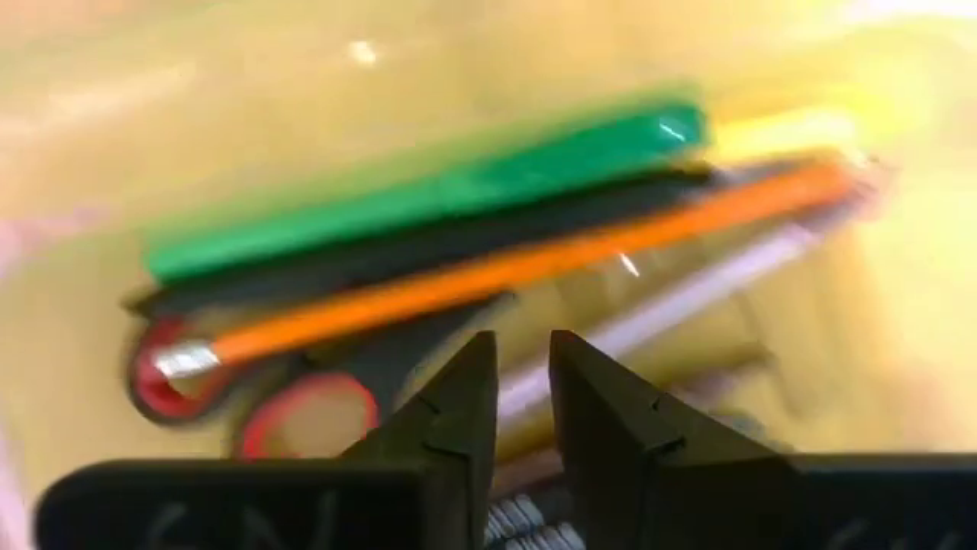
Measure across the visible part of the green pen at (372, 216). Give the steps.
Actual span ≈ 14.3 cm
Edges: (157, 279), (703, 121)
Span in pixels = sqrt((703 - 157)^2 + (279 - 121)^2) = 568 px
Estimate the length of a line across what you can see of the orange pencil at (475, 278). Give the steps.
Actual span ≈ 19.1 cm
Edges: (157, 367), (852, 173)
Span in pixels = sqrt((852 - 157)^2 + (367 - 173)^2) = 722 px
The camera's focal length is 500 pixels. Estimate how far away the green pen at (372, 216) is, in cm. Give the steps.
Depth = focal length * actual span / span in pixels = 500 * 14.3 / 568 = 12.6 cm
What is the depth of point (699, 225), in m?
0.121
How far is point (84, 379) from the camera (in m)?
0.145
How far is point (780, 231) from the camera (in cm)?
12.7
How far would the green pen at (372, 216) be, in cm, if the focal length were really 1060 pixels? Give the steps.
Depth = focal length * actual span / span in pixels = 1060 * 14.3 / 568 = 26.7 cm
